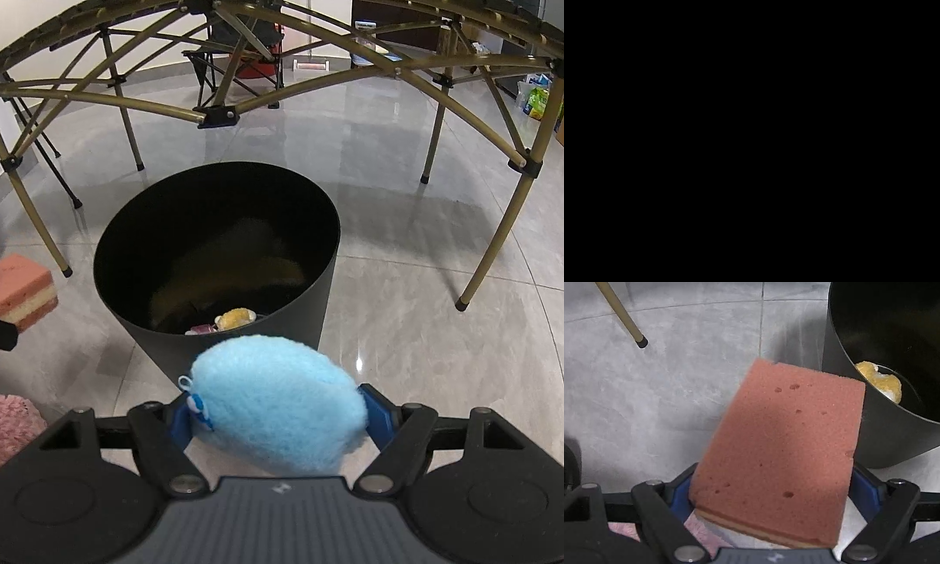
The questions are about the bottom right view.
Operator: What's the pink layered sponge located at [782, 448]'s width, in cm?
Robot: 6.7 cm
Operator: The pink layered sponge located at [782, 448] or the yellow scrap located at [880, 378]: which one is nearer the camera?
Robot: the pink layered sponge
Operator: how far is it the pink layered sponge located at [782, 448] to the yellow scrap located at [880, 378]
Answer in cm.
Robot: 34.7 cm
